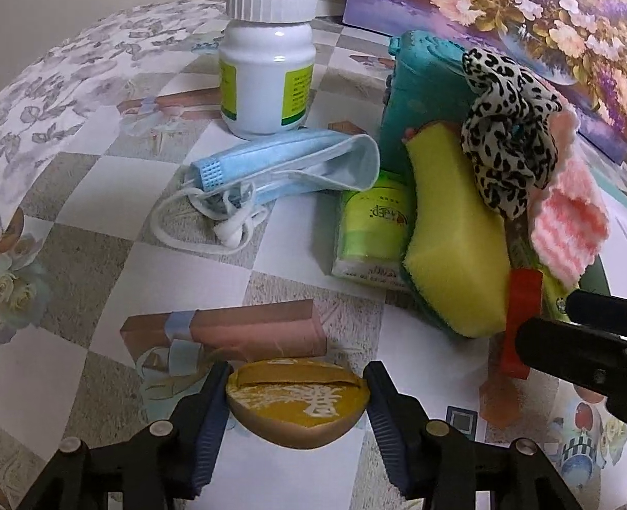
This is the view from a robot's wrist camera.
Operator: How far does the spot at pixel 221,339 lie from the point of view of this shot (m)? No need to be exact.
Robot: Around 0.13 meters.
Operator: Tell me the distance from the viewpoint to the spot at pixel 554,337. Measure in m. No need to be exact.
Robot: About 0.08 meters.
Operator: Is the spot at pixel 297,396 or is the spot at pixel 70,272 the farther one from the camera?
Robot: The spot at pixel 70,272, it's more distant.
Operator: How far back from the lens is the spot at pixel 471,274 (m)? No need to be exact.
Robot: That's 0.11 meters.
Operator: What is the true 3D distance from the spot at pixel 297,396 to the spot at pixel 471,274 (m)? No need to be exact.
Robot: approx 0.08 meters
